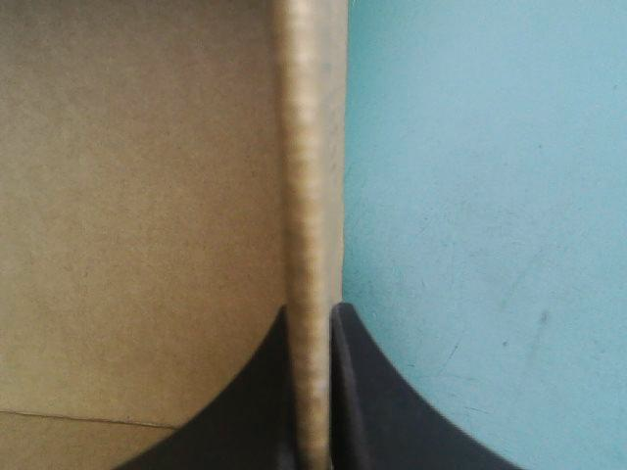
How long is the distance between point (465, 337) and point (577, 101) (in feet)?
0.757

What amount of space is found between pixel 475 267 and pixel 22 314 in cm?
32.6

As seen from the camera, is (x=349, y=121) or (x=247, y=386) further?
(x=349, y=121)

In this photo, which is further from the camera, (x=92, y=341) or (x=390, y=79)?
(x=390, y=79)

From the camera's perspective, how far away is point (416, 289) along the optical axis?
1.307 feet

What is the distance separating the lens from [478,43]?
0.456m

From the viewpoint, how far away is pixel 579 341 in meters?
0.375

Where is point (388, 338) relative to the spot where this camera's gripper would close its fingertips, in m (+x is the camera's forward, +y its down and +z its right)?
(0.267, 0.069, 0.060)

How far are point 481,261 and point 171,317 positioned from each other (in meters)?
0.295

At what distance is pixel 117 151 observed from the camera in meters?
0.160

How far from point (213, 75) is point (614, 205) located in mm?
376

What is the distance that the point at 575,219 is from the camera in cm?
40.1

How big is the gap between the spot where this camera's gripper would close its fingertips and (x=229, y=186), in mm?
63

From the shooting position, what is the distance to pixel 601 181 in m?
0.408

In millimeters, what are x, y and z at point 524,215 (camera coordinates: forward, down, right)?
(406, 3, 177)

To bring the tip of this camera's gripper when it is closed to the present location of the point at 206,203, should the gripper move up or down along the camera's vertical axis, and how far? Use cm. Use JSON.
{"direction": "up", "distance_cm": 3.5}

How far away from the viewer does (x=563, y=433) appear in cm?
35.8

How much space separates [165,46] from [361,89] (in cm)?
32.4

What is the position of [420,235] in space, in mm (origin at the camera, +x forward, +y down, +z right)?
(411, 20, 92)

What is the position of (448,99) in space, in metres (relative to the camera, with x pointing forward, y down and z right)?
(0.444, -0.103, 0.124)

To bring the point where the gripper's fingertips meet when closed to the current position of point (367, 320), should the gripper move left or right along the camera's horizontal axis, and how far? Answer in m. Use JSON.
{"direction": "right", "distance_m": 0.044}

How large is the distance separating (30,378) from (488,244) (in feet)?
1.102

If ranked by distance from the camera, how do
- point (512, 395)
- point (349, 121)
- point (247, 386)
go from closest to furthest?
1. point (247, 386)
2. point (512, 395)
3. point (349, 121)

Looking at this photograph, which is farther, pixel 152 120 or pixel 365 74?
pixel 365 74

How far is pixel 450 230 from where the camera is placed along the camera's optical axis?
16.12 inches

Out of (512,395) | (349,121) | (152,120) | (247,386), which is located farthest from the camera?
(349,121)

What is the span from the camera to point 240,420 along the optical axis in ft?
0.233
